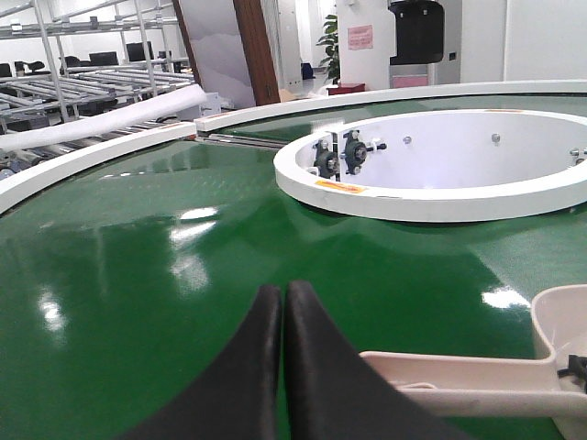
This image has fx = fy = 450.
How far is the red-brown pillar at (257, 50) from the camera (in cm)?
200.0
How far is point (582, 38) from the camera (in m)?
3.160
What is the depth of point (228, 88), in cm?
214.9
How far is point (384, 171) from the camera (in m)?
1.126
